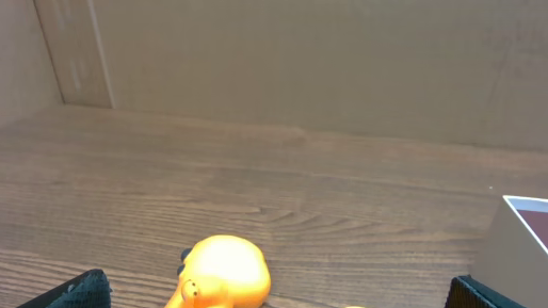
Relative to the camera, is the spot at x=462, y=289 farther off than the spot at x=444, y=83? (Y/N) N
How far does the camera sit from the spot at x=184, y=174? 47.1 centimeters
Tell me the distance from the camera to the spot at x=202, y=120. 63.9 centimeters
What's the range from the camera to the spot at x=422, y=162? 52.1 centimeters
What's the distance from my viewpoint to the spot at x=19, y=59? 59.9 centimeters
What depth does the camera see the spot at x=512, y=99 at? 53.6 centimeters
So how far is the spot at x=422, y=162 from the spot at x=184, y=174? 35.1 centimeters
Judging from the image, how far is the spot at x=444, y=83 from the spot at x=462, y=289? 52.7 centimeters
